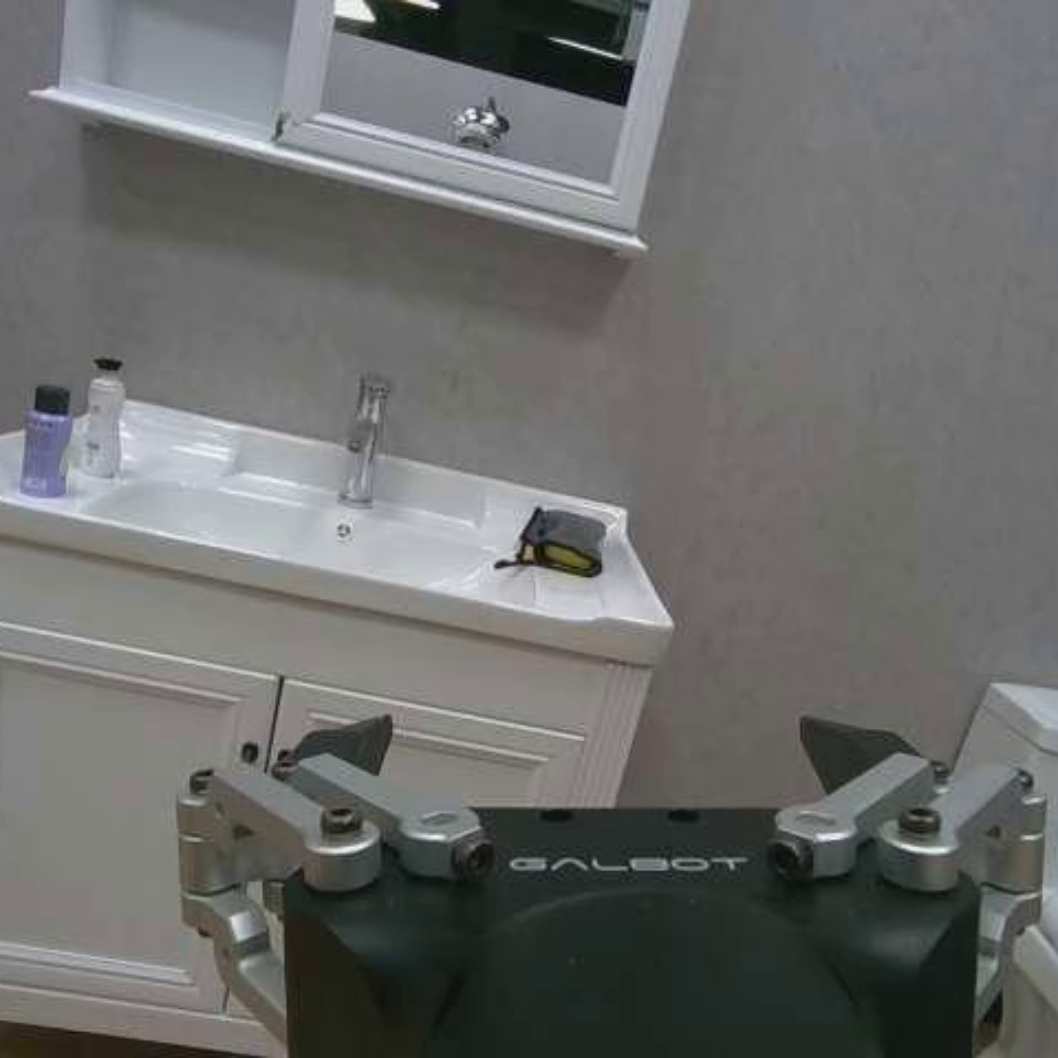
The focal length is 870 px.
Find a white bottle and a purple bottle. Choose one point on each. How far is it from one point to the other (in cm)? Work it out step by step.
White bottle: pixel (109, 391), depth: about 104.5 cm
Purple bottle: pixel (49, 419), depth: about 92.9 cm
Gap across the image: about 5.1 cm
Depth gap = 104.5 - 92.9 = 11.6 cm
Total distance = sqrt(gap across the image^2 + depth gap^2) = sqrt(5.1^2 + 11.6^2) = 12.7 cm
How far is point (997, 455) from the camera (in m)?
1.33
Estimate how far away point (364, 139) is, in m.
1.08
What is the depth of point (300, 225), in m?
1.21
